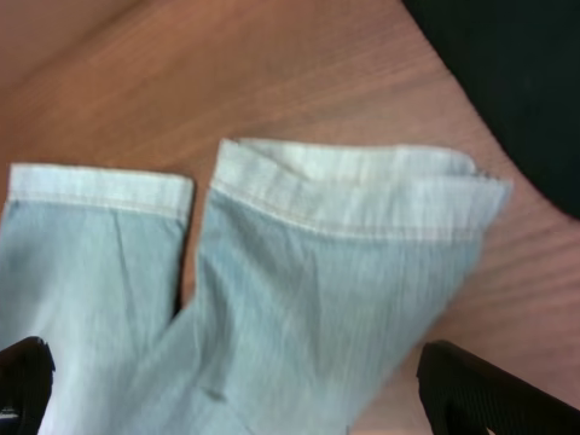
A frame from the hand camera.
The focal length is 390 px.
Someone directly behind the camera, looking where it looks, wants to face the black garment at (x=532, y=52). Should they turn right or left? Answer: right
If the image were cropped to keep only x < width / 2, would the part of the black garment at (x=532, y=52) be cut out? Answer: yes
